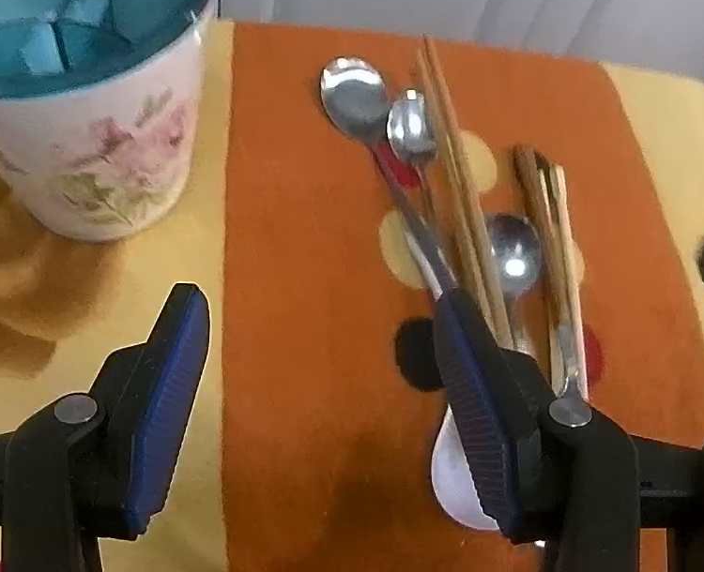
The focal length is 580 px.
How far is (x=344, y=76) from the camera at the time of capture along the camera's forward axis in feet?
1.01

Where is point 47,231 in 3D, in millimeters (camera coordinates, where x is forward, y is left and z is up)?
(248, 144, 21)

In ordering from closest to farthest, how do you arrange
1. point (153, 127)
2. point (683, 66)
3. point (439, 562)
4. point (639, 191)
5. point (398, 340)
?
point (153, 127) → point (439, 562) → point (398, 340) → point (639, 191) → point (683, 66)

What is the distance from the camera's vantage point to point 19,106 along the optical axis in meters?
0.15

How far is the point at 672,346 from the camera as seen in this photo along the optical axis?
28.1 centimetres

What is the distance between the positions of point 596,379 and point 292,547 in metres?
0.16

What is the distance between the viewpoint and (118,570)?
19.4cm

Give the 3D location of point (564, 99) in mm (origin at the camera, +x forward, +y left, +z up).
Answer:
(349, -142, 117)

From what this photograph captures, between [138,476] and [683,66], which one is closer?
[138,476]

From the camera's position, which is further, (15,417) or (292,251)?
(292,251)

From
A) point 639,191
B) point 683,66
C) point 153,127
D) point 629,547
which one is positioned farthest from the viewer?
point 683,66

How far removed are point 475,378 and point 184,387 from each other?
0.05 m

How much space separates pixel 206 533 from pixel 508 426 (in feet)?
0.55

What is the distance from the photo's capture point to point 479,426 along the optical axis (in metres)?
0.09

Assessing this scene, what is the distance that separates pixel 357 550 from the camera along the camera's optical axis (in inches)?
8.50

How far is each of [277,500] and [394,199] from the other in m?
0.16

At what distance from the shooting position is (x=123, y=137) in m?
0.18

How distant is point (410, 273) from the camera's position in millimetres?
275

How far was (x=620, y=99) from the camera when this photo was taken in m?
0.36

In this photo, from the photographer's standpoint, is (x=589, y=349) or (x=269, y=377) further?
(x=589, y=349)

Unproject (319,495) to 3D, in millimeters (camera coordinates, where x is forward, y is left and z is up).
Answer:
(224, 12, -86)

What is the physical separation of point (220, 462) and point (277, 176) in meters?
0.14

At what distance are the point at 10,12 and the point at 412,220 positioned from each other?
0.21 metres
